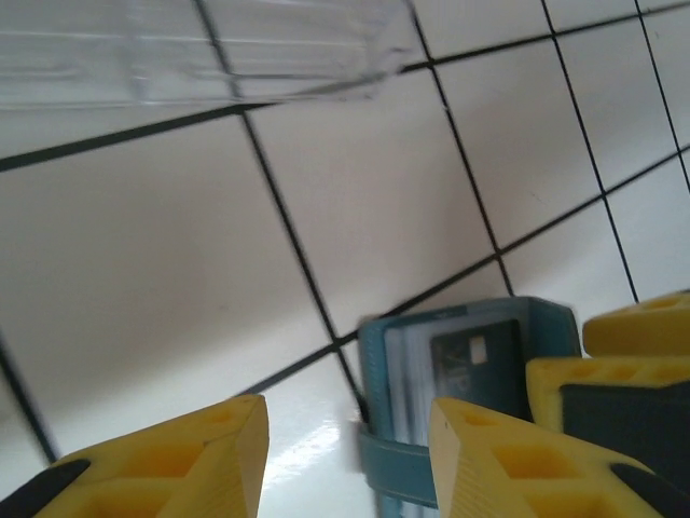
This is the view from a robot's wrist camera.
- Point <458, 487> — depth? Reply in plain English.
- From the viewpoint of this photo, point <458, 487> is 72 mm away.
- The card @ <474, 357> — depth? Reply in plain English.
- From the viewpoint of this photo, the card @ <474, 357> is 192 mm away.
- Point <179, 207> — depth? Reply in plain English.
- From the viewpoint of this photo, point <179, 207> is 150 mm away.
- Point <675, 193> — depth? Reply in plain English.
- From the viewpoint of this photo, point <675, 193> is 299 mm away.
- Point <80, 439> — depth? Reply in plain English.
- From the viewpoint of this photo, point <80, 439> is 132 mm away.
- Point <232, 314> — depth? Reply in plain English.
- From the viewpoint of this photo, point <232, 314> is 156 mm away.
